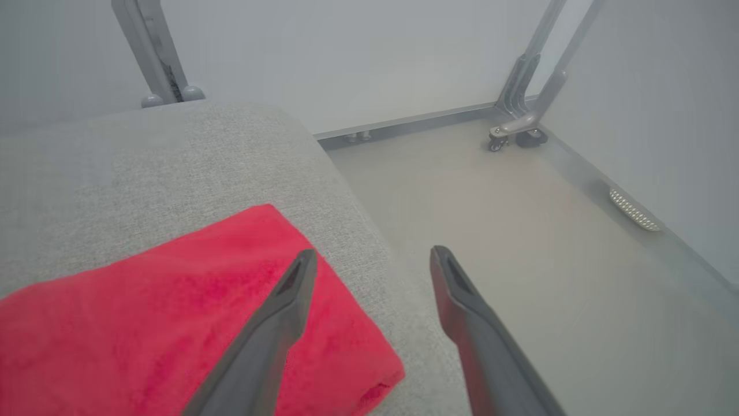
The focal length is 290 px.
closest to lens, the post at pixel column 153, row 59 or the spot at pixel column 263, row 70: The post at pixel column 153, row 59
